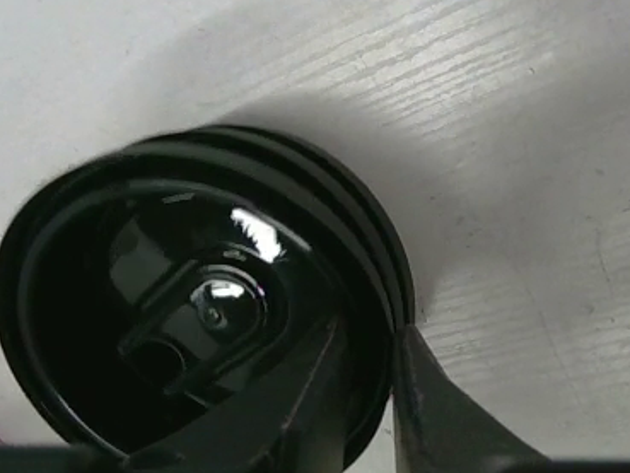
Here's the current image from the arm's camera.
Which one is less deep in the scene, pixel (521,374) or pixel (603,46)?
a) pixel (603,46)
b) pixel (521,374)

a

Please report the distance between the lens and pixel (115,448).
a) 26 cm
b) 17 cm

b

How far are pixel (577,31) and pixel (415,434) from each other?
a) 11 cm
b) 7 cm

a

Say the depth of pixel (415,229).
a) 27 cm
b) 18 cm
c) 11 cm

b

